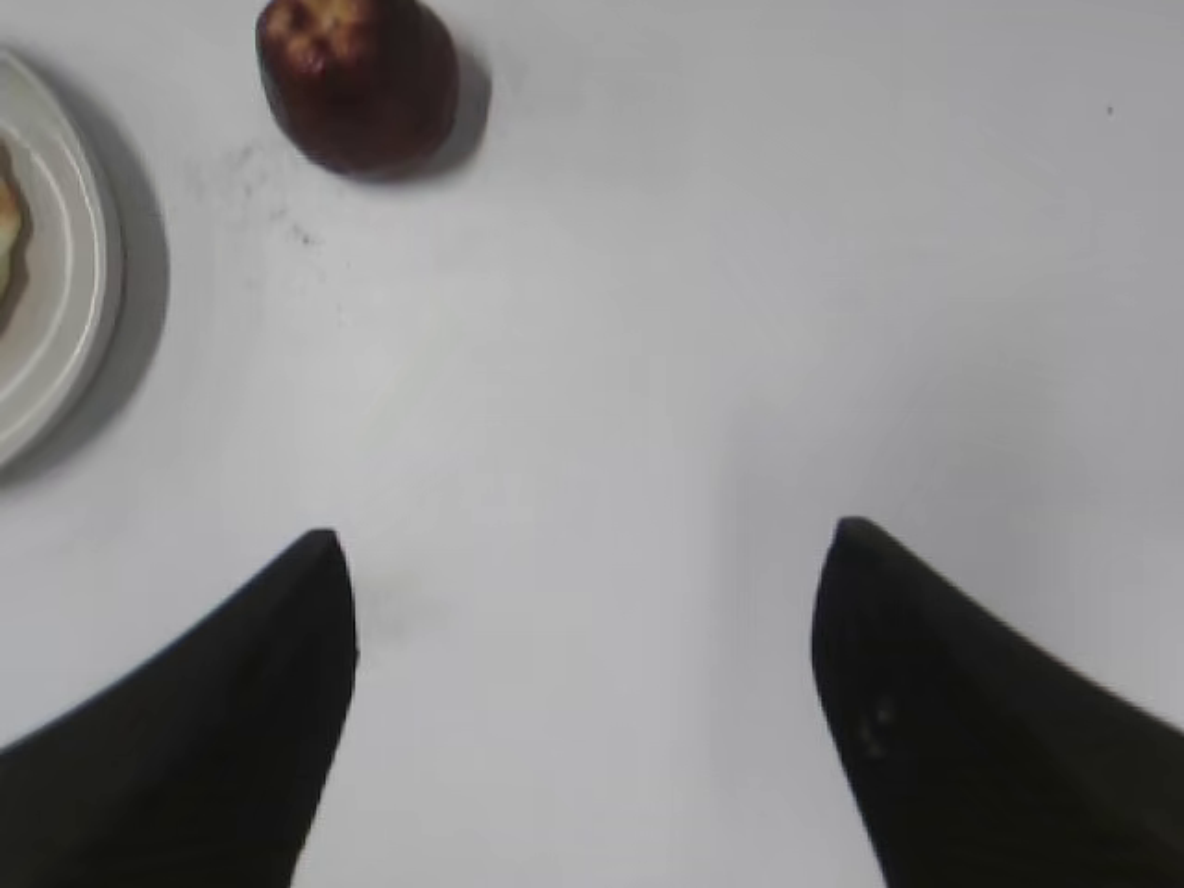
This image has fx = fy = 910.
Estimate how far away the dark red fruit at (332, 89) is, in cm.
32.7
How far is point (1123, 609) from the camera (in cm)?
36.2
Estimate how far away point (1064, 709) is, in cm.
7.6
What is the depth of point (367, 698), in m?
0.375
